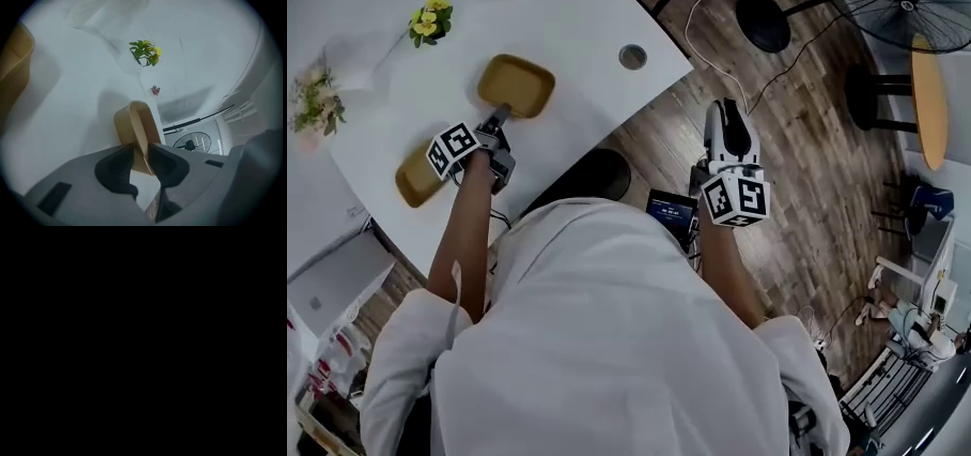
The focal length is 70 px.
Depth of pixel (129, 99) from the viewer, in mm? Answer: 224mm
Depth of pixel (124, 82) from the viewer, in mm? Answer: 229mm
Depth of pixel (104, 123) from the viewer, in mm? Answer: 116mm
Depth of pixel (176, 77) from the viewer, in mm? Answer: 447mm
Depth of pixel (101, 84) from the viewer, in mm? Answer: 137mm
